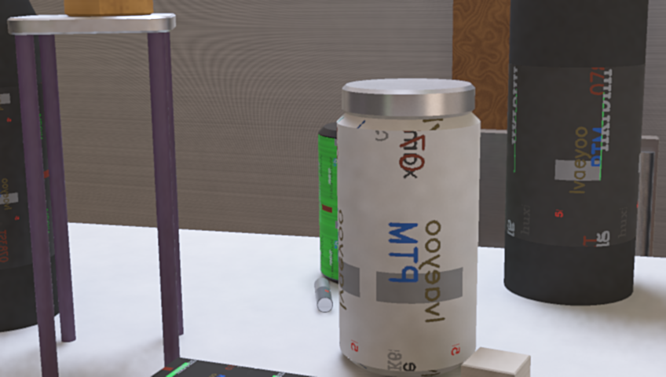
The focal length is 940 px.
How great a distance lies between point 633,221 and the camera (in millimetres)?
622

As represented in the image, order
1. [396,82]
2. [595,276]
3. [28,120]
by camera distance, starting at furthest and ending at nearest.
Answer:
[595,276] > [396,82] > [28,120]

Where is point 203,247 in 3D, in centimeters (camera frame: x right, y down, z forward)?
(-10.6, 4.9, 77.1)

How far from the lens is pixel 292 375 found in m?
0.470

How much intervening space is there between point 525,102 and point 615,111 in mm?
57

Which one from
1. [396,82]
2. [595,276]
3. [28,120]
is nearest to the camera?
[28,120]

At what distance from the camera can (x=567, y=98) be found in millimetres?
591

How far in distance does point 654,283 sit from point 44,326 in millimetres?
414

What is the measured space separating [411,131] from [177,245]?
17.1 cm

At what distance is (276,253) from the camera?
75.2 centimetres

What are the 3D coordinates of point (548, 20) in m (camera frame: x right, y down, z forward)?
(0.135, -0.105, 0.588)

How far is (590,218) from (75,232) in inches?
17.82

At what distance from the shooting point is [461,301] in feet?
1.640

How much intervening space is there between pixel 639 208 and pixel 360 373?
1453 mm

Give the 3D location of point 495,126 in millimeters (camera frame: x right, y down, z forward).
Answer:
(484, -186, 2807)

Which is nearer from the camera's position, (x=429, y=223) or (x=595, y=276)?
(x=429, y=223)

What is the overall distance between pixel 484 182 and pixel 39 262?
5.054ft

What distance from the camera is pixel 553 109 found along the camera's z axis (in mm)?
596

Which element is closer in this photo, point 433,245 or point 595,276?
point 433,245

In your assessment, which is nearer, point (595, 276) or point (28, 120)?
point (28, 120)

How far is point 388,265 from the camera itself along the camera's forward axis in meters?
0.487

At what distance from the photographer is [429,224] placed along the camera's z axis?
1.579ft

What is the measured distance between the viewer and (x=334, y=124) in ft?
2.224
